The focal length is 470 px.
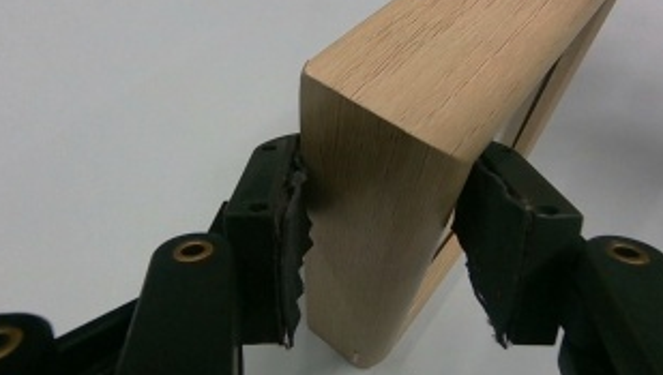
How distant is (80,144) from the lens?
8.67 inches

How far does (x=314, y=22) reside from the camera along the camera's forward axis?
282mm

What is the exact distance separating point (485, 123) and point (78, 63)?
0.814ft

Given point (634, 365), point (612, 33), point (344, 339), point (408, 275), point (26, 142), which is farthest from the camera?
point (612, 33)

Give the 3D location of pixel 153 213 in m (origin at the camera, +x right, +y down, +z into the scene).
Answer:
(-0.076, 0.011, 0.200)

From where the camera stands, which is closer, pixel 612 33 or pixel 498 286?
pixel 498 286

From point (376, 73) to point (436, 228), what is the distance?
31 mm

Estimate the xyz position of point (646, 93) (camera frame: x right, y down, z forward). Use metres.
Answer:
(0.178, -0.053, 0.255)

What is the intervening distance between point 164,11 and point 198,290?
0.267 meters

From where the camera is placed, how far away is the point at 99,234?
0.632 feet

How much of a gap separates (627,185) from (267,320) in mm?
206

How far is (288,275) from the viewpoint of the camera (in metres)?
0.080

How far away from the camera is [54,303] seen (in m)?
0.176

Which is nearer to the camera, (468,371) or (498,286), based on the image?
(498,286)

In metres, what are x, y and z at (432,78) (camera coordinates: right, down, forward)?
(0.017, -0.019, 0.079)

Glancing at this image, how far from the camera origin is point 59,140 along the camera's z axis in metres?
0.221

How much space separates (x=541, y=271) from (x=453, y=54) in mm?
40

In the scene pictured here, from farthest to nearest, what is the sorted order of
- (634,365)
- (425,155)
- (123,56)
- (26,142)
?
1. (123,56)
2. (26,142)
3. (425,155)
4. (634,365)

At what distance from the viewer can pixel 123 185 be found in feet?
0.681

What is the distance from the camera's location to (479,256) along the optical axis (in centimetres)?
8.6

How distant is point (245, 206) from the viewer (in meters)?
0.076

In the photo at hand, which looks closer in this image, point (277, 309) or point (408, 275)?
point (277, 309)

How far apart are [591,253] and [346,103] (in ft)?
0.142
